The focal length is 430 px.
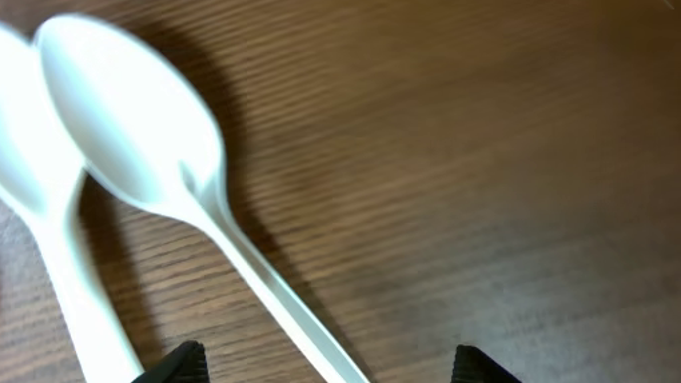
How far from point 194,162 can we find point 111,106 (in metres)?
0.029

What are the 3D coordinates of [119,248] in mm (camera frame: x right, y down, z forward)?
(-71, 18, 135)

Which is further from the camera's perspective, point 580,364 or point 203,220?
point 580,364

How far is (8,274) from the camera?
134 millimetres

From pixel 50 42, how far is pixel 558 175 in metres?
0.159

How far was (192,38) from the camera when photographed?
0.129m

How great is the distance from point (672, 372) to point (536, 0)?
0.456 ft

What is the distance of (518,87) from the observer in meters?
0.138

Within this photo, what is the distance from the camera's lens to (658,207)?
14.7cm

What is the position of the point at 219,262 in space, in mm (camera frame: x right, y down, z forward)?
(-39, 23, 138)

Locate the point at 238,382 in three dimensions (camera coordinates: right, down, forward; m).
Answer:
(-0.035, 0.065, 0.144)

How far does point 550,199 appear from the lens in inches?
5.67

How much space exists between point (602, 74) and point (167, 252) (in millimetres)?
150

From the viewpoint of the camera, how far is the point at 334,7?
13.1 centimetres

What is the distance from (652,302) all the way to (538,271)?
4.4 centimetres

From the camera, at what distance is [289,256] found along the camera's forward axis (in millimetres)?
140

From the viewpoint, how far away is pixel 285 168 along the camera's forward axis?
13.6 centimetres

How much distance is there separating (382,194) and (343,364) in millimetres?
60

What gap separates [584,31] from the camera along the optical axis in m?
0.138
